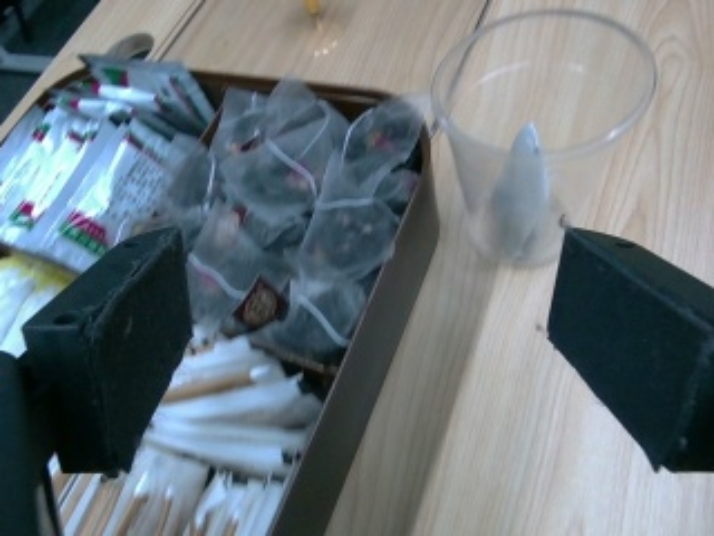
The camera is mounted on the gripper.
[INFO] estimated depth of the point at (x=139, y=512): 169 mm
[INFO] the point at (x=353, y=514) range from camera: 202 mm
[INFO] measured depth of the point at (x=351, y=119): 231 mm
[INFO] depth of the point at (x=545, y=41): 186 mm
[INFO] depth of the point at (x=16, y=88): 1676 mm
[INFO] line length the point at (x=351, y=119) to the point at (x=545, y=41): 88 mm
